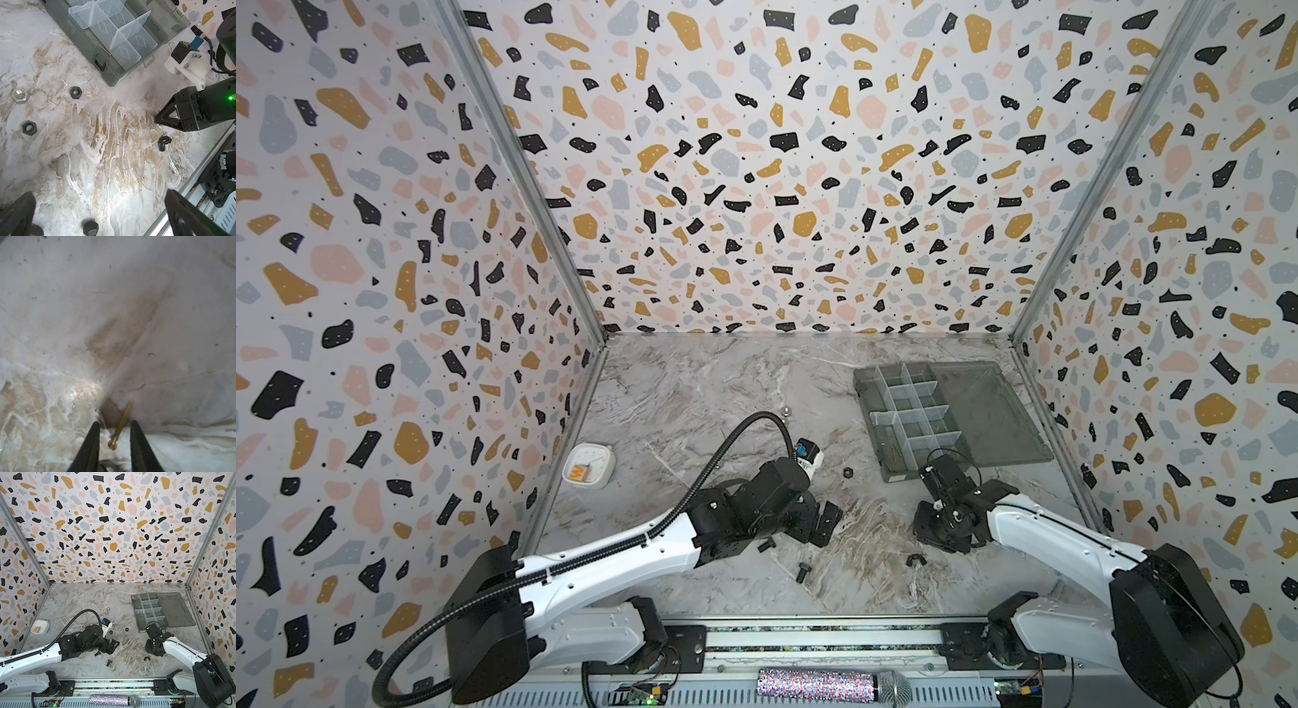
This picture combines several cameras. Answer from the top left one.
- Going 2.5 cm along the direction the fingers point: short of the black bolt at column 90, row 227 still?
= yes
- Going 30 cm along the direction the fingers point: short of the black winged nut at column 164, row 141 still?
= no
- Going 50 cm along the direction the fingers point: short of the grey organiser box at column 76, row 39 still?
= no
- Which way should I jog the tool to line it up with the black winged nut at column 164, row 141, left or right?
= right
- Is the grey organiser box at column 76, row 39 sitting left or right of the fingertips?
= left
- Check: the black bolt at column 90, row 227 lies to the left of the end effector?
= yes
